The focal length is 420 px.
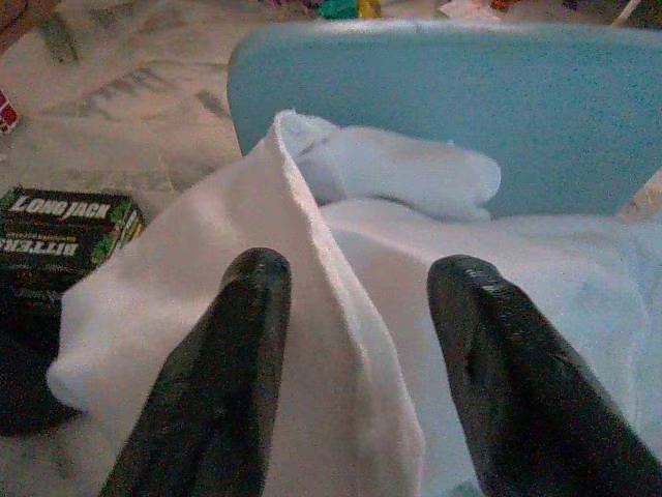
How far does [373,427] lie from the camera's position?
8.7cm

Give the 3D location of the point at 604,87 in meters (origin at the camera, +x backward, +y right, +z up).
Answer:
(-0.304, 0.200, 0.120)

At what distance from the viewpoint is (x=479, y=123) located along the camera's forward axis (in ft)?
1.023

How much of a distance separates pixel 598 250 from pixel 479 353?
15.6cm

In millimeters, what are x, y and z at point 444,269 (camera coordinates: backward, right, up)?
(-93, 24, -5)

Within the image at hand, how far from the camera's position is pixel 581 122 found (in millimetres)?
321

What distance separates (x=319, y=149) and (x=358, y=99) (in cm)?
12.0

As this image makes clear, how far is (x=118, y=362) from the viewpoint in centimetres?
12.5

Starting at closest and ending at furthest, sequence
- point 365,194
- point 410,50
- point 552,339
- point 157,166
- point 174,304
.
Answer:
point 552,339 → point 174,304 → point 365,194 → point 410,50 → point 157,166

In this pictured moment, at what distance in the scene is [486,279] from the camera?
0.081 metres

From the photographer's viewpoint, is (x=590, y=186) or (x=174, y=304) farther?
(x=590, y=186)

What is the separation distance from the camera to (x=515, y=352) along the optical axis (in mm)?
63

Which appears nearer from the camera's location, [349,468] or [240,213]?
[349,468]

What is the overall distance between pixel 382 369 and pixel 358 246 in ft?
0.194

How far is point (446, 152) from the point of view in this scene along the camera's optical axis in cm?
22.9

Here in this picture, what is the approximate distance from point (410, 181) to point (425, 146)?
0.032 meters

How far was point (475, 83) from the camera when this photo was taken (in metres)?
0.291

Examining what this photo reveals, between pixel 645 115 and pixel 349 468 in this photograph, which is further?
pixel 645 115

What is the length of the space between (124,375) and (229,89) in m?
0.208

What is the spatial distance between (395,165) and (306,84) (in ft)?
0.354

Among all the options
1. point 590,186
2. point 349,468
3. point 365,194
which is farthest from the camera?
point 590,186

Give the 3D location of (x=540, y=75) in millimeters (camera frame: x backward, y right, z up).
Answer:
(-293, 146, 124)

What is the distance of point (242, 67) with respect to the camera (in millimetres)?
266
